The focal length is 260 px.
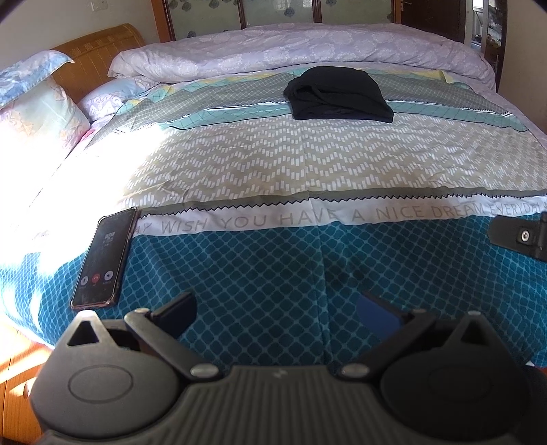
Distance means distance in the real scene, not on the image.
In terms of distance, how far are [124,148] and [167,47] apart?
914 millimetres

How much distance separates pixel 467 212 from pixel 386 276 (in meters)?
0.17

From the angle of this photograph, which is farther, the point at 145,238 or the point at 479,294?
the point at 145,238

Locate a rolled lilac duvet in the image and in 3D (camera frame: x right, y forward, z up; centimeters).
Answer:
(301,48), at (8.9, 83.4, 76.5)

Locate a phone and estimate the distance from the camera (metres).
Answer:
(104,258), 0.263 metres

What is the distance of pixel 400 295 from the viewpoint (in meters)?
0.20

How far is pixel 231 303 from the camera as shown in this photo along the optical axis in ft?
0.71

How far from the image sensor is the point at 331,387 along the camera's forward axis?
5.4 centimetres

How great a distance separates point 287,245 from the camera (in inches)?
10.16

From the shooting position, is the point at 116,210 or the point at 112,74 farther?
the point at 112,74

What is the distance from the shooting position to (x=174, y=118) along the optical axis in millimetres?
545

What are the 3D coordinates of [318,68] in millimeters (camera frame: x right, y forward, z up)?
(95, 524, 412)

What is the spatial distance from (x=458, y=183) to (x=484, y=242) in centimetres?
11.2

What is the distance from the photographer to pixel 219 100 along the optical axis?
0.59 meters

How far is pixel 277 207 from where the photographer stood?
0.980 feet

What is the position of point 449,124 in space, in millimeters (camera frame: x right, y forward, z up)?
(379, 439, 250)

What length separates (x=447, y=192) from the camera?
11.47 inches

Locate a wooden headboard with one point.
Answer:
(99, 51)

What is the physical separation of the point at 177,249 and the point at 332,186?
0.20 meters
